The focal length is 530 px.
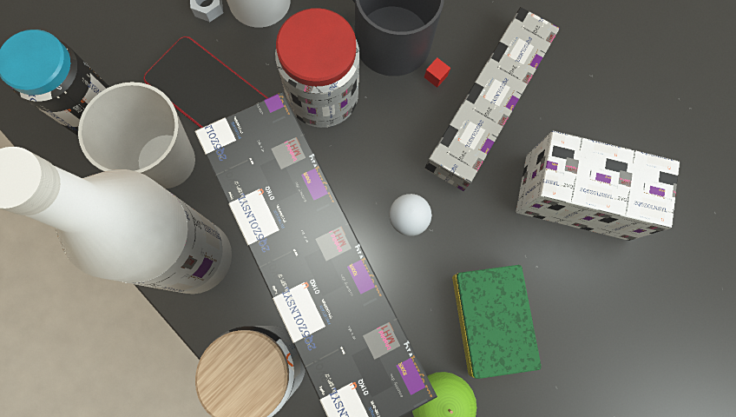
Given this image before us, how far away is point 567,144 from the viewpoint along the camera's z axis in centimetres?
49.8

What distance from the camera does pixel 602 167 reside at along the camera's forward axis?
1.621 ft

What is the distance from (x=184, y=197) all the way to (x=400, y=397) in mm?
371

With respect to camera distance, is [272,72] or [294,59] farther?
[272,72]

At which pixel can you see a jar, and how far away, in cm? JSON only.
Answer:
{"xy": [318, 66], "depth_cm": 46.8}

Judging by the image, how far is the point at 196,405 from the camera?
1.14 meters

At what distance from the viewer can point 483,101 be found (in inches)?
21.59

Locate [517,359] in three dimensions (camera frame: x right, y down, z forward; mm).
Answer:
(143, 143, 502)

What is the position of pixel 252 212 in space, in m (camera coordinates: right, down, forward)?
(-0.063, 0.002, 0.284)

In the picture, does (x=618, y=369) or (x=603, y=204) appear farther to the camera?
(x=618, y=369)

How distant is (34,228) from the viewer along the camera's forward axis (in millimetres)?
1207

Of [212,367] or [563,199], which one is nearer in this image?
[212,367]

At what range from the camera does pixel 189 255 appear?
412 mm

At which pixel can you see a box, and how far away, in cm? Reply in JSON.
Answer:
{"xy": [491, 99], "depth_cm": 54.9}

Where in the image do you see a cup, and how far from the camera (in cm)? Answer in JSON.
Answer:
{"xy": [136, 134], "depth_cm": 54.0}

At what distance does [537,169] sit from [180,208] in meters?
0.33

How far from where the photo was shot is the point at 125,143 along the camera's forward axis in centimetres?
53.1

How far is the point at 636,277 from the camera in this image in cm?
55.1

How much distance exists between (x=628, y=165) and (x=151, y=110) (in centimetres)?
46.1

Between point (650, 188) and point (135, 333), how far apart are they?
3.506 ft
